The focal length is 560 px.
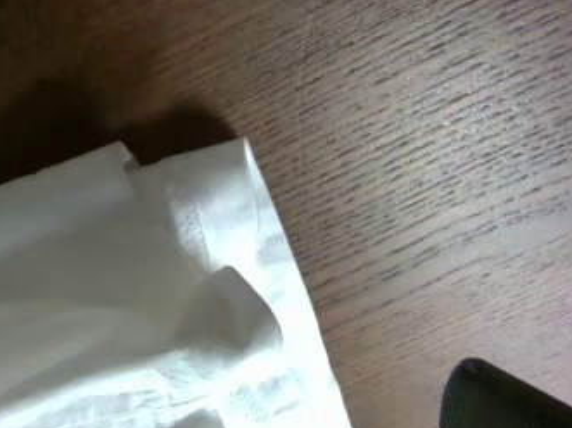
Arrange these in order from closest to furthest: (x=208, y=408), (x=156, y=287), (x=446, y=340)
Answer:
(x=156, y=287), (x=208, y=408), (x=446, y=340)

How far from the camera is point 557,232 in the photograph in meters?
0.186

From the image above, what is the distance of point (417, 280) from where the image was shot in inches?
7.12

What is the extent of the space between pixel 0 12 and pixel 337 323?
13.0 centimetres

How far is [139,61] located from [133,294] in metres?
0.059

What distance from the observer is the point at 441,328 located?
0.197 meters

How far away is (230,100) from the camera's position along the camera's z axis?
131 millimetres

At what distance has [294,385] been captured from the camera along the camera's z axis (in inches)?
7.15

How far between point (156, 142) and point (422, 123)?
0.068m

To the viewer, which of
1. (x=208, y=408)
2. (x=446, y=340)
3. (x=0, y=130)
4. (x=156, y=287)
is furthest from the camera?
(x=446, y=340)

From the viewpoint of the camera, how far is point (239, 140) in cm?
13.6

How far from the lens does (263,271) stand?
0.157m

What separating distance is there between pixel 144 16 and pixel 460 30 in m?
0.075

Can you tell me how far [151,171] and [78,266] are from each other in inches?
1.20

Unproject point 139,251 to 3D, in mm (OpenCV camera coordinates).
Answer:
(-36, 9, 136)

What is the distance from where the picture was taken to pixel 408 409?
0.710 ft

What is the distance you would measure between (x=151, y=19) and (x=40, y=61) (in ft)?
0.084

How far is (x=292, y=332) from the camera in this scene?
17.3 centimetres

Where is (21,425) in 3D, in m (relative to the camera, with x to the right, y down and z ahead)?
(-0.075, 0.061, 0.152)

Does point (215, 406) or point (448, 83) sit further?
point (215, 406)

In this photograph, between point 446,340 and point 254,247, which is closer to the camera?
point 254,247

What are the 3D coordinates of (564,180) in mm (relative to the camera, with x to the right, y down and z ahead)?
(78, -10, 175)
